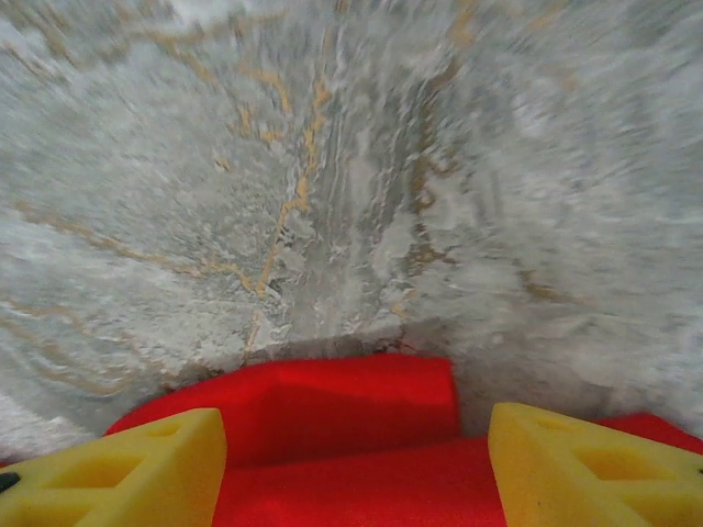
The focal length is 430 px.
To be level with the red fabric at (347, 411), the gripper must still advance 1.4cm.
